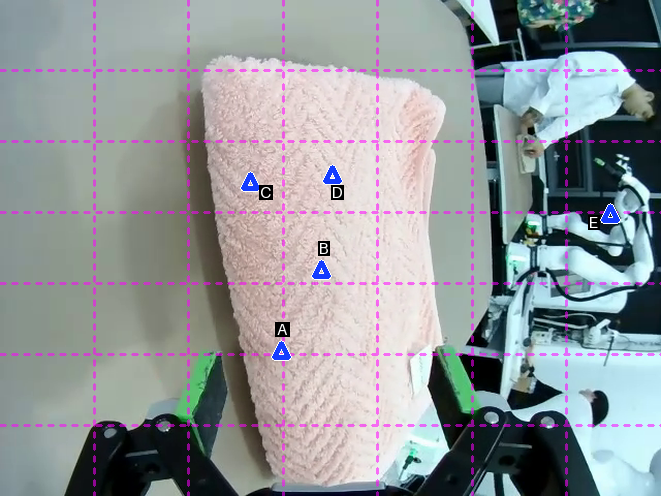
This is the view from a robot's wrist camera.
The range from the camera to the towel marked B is 18.0 cm.
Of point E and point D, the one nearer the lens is point D.
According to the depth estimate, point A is 17.4 cm from the camera.
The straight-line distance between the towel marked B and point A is 4.4 cm.
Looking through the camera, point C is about 15.6 cm away.
